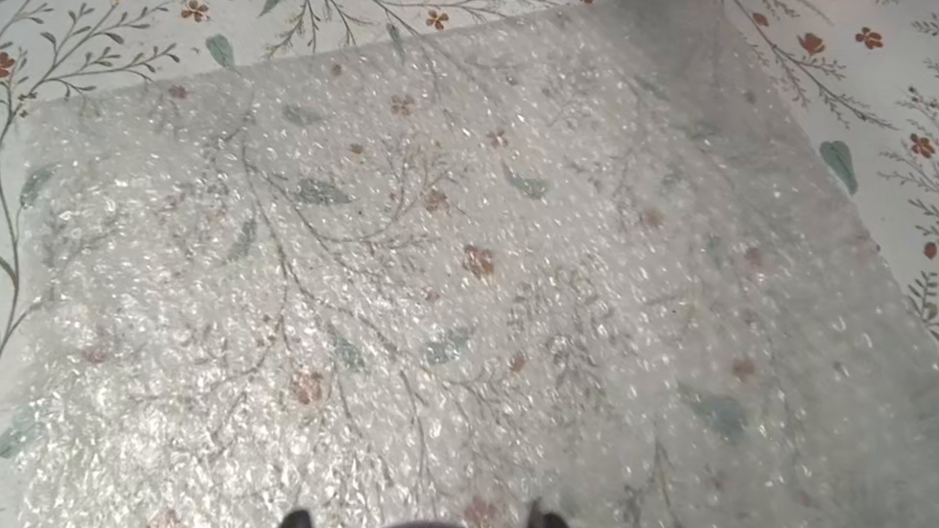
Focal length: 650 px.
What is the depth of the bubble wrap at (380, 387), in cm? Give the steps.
True size ~ 40.0 cm
Edge pixels: (35, 431), (915, 321)
Size in the image = sqrt((915 - 35)**2 + (431 - 321)**2) = 887 px
Depth = focal length * true size / size in the image = 650 * 40.0 / 887 = 29.3 cm
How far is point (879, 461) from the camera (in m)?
0.28
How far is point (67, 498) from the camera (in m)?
0.25
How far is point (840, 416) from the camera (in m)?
0.29
